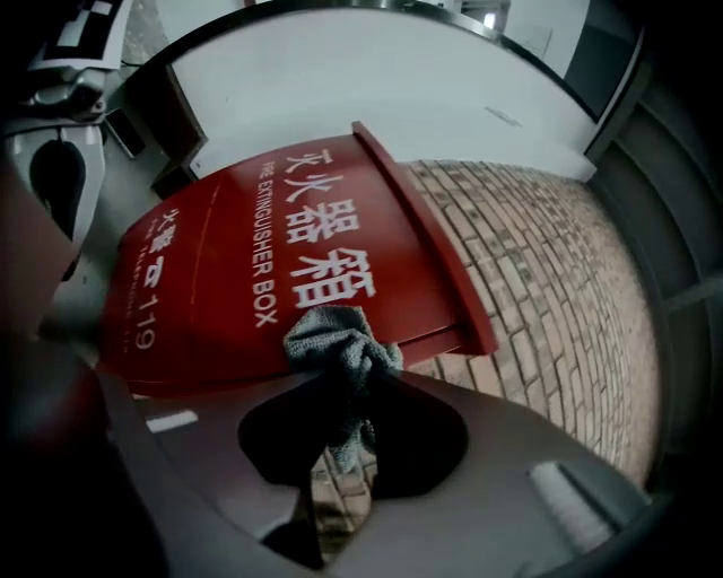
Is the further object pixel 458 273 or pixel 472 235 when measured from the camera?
pixel 472 235

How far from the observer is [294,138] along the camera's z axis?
37.1cm

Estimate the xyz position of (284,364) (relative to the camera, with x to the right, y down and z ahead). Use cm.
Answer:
(-5.4, 5.8, 11.0)

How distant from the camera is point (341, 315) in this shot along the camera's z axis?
0.119m

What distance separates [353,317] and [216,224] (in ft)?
0.647

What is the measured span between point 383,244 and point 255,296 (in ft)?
0.382

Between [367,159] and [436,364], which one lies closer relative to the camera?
[367,159]

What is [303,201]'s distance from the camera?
0.167m

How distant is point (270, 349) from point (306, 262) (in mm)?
74

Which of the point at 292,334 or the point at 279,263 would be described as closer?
the point at 292,334

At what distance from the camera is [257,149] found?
362 mm

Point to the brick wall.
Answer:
(542, 281)

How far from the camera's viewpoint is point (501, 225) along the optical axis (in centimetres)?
40.6

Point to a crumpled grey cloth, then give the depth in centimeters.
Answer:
(337, 344), 11.0 centimeters

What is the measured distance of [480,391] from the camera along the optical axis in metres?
0.257

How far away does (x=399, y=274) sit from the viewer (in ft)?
0.438

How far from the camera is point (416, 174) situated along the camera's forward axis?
1.600 ft

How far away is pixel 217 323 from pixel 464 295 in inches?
8.01

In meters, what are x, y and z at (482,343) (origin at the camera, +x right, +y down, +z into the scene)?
(0.088, 0.043, 0.103)
